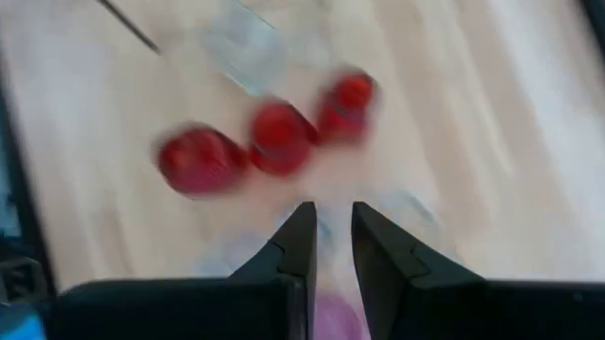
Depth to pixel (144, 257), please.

36.9 centimeters

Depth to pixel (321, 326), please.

31.2 centimeters

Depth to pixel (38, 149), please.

38.6 centimeters

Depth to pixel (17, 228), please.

37.0 centimeters

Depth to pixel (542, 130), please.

36.5 centimeters

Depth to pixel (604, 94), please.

36.5 centimeters

